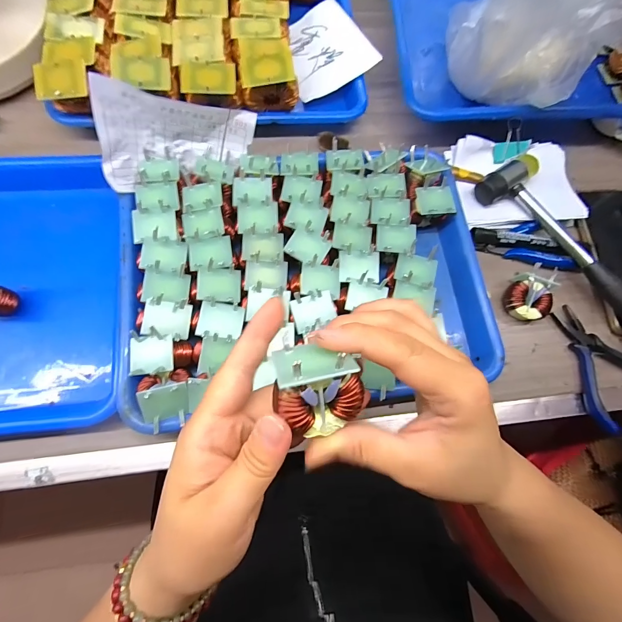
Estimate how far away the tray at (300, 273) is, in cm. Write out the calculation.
Opposite edges: (120, 319), (497, 322)
True size: about 34.2 cm
Size in the image = sqrt((497 - 120)^2 + (322 - 319)^2) = 377 px
Focal length: about 340 px
Distance = focal length * true size / size in the image = 340 * 34.2 / 377 = 30.8 cm
